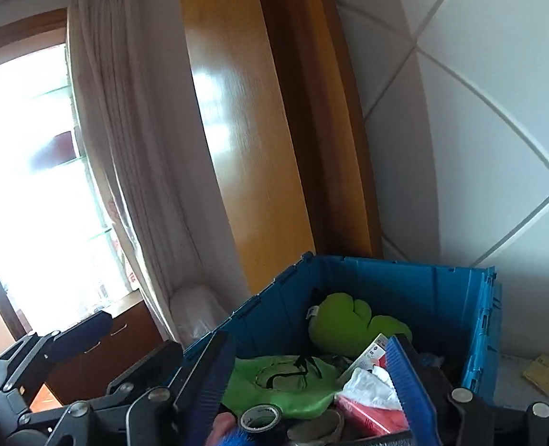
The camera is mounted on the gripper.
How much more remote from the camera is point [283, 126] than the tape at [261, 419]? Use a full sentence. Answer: Seen from the camera, point [283, 126] lies further off than the tape at [261, 419] by about 12.2 inches.
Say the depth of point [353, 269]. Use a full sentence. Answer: The depth of point [353, 269] is 23.3 inches.
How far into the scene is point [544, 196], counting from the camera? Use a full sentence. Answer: In camera coordinates, point [544, 196] has a depth of 15.4 inches.
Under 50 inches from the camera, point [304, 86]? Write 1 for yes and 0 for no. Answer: 1
